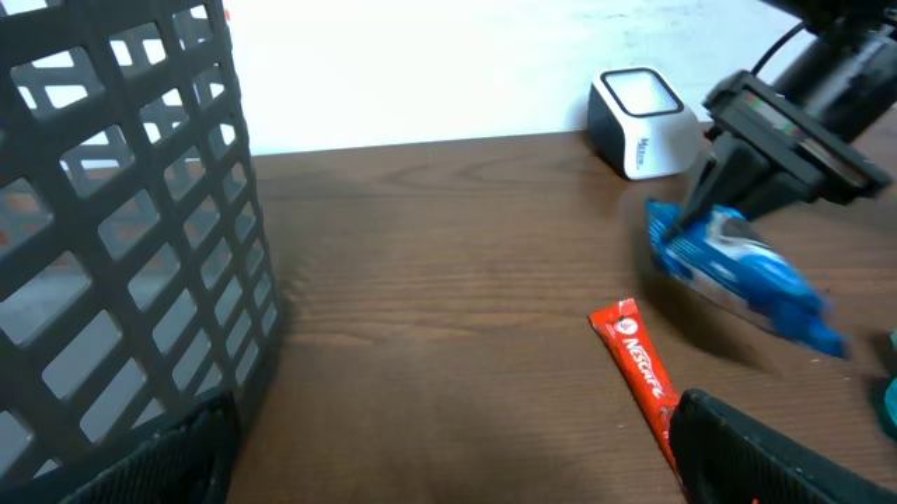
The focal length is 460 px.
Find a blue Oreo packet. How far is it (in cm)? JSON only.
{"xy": [718, 256], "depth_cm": 26.2}
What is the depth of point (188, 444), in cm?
8.1
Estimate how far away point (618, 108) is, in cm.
47.0
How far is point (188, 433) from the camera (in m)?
0.081
